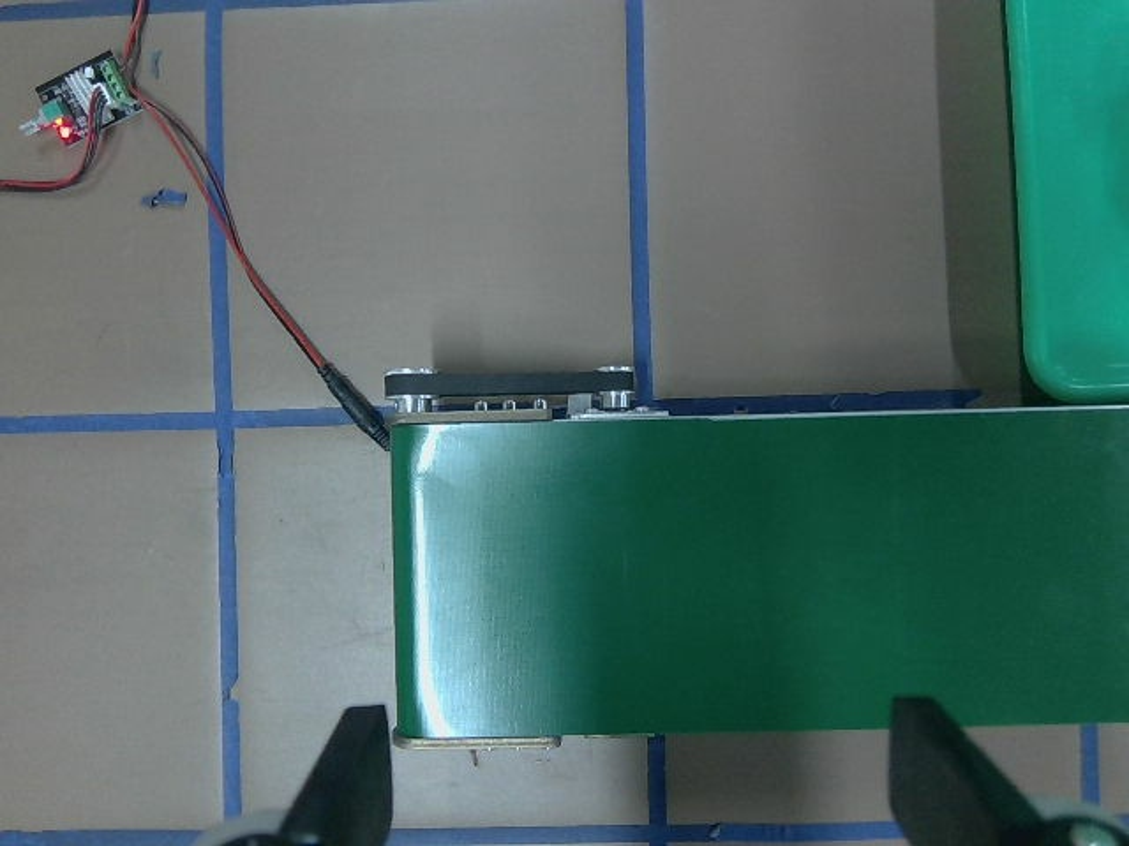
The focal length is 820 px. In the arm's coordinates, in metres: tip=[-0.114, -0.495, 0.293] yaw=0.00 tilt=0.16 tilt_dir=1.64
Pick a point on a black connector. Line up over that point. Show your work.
Black connector: at (371, 422)
Going straight down, the gripper lands at: (606, 569)
Error right in the image ≈ -0.128 m
Error up in the image ≈ 0.077 m
Image right, in the arm's axes = (cos(yaw), sin(yaw)) = (cos(0.00), sin(0.00)) = (1.000, 0.000)
Image up, in the arm's axes = (-sin(yaw), cos(yaw)) = (0.000, 1.000)
Move = error right × image right + error up × image up = -0.128 × (1.000, 0.000) + 0.077 × (0.000, 1.000) = (-0.128, 0.077) m
Target = tip + move = (-0.114, -0.495) + (-0.128, 0.077) = (-0.242, -0.418) m
Length of the move = √((-0.128)² + 0.077²) = 0.149 m
Lined up before moving (within 0.02 m)? 0.149 ≥ 0.02, so no
